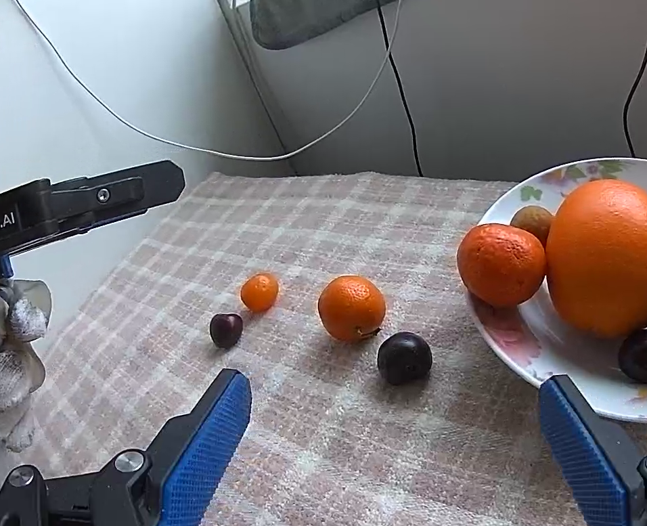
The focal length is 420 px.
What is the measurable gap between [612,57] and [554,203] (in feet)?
0.632

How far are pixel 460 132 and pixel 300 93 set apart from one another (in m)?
0.231

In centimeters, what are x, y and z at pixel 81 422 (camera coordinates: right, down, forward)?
(-19.9, 12.4, 27.7)

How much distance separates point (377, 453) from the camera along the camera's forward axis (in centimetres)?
18.1

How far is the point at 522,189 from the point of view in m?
0.227

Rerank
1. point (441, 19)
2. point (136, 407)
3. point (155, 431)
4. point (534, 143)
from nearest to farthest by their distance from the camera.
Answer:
point (155, 431) < point (136, 407) < point (441, 19) < point (534, 143)

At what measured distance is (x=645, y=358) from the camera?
12.6 cm

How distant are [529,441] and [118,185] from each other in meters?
0.203

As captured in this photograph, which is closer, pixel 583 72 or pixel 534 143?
pixel 583 72

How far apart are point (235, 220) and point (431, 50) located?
26.4cm

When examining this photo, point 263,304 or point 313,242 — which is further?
point 313,242

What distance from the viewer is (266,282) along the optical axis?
28.8cm

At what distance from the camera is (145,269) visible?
41.7cm

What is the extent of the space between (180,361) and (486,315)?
0.707 feet

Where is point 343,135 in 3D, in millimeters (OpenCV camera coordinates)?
(23, -168, 536)

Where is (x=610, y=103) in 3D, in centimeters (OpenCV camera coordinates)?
(26.0, -15.2, 30.0)

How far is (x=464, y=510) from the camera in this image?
144 mm

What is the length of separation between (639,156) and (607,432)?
370mm

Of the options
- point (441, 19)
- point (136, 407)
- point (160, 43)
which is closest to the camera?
point (136, 407)

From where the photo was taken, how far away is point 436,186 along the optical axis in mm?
324

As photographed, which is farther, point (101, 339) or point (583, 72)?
point (101, 339)

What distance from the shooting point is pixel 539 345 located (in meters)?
0.162

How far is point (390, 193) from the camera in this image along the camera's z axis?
0.340 meters
